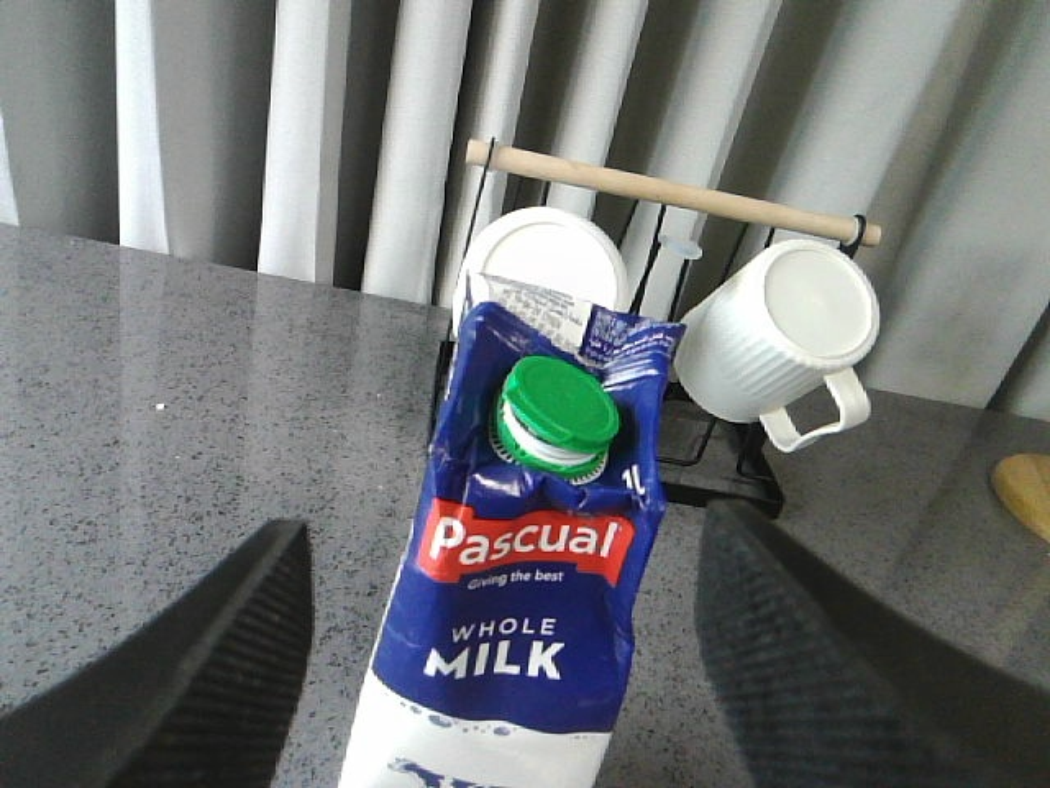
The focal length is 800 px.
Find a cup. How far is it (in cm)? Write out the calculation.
Position in the image: (785, 329)
Edge pixels: (715, 416), (872, 287)
Size in the image = sqrt((872 - 715)**2 + (416 - 287)**2) = 203 px
Real size ~ 11.6 cm
Distance = focal length * real size / size in the image = 800 * 11.6 / 203 = 45.7 cm
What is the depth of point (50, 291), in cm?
55.2
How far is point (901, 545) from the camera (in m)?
0.516
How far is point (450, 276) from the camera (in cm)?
65.2
